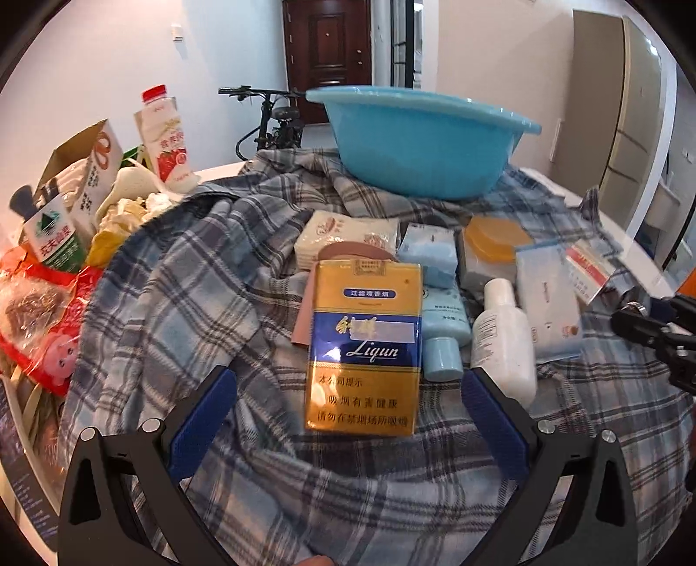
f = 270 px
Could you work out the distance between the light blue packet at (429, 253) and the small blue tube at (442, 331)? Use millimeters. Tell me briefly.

Somewhere around 53 mm.

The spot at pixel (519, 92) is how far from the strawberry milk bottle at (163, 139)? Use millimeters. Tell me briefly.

Approximately 1737 mm.

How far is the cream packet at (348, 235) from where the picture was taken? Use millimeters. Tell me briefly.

Maybe 187 mm.

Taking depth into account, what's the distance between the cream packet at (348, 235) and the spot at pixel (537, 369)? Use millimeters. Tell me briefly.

Approximately 159 mm.

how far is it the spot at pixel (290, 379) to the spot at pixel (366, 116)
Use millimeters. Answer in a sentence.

It's about 233 mm.

